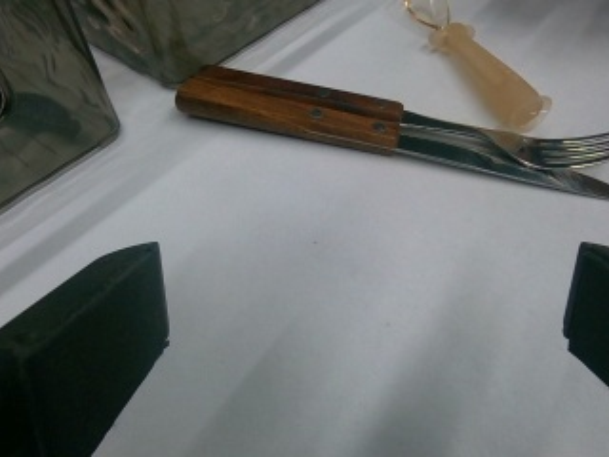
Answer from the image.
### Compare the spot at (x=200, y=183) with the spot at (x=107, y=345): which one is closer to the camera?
spot at (x=107, y=345)

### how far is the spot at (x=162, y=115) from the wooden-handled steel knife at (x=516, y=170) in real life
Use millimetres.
161

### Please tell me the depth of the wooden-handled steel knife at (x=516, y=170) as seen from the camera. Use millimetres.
173

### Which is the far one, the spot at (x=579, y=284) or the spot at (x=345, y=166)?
spot at (x=345, y=166)

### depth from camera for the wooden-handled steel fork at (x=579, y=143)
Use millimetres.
183

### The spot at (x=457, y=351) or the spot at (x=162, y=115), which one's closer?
spot at (x=457, y=351)

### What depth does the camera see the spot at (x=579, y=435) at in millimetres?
117

